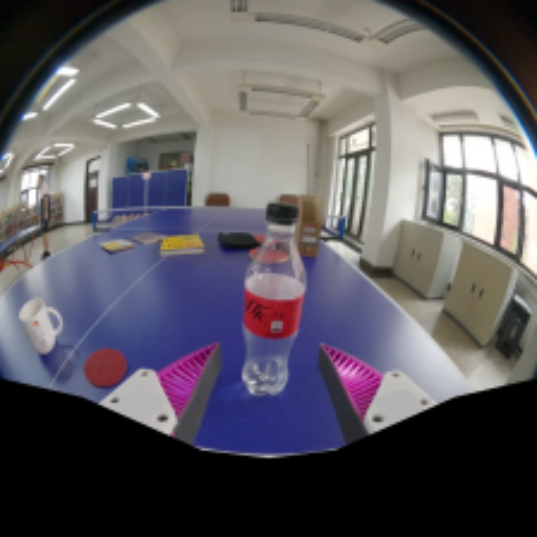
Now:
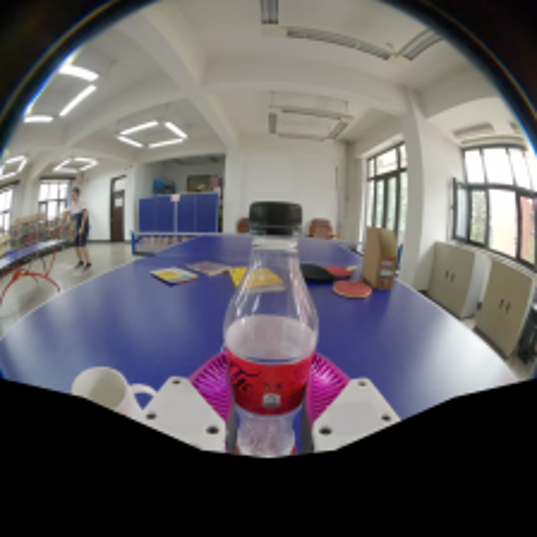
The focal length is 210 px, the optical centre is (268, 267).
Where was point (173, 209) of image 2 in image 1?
[144, 187]
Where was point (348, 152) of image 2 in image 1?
[321, 130]
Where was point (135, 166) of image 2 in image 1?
[109, 147]
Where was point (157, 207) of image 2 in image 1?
[129, 185]
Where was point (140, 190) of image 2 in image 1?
[113, 169]
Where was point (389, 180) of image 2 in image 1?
[360, 159]
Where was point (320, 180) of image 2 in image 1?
[290, 157]
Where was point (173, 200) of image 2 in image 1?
[145, 178]
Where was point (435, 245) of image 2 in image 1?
[401, 223]
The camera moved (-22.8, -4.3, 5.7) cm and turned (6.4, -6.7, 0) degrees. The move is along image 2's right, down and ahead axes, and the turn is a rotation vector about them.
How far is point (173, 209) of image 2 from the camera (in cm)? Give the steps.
Same point in image 1: (144, 187)
Lens distortion: too large to triangulate
Depth ≈ 615.0 cm
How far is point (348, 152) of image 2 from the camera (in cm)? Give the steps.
Same point in image 1: (321, 130)
Lens distortion: too large to triangulate
Depth ≈ 581.9 cm
